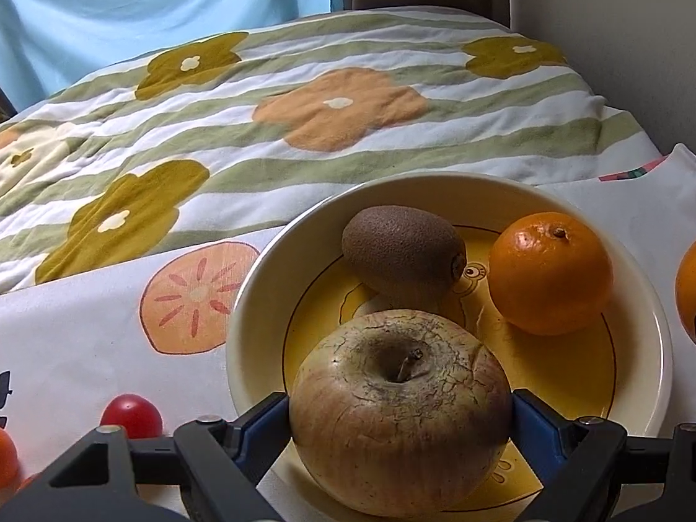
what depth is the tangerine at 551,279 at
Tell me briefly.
Approximately 0.191 m.

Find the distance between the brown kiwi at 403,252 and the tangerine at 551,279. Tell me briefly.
About 0.070 m, straight-line.

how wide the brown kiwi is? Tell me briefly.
0.061 m or so.

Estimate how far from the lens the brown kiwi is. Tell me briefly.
That's 0.217 m.

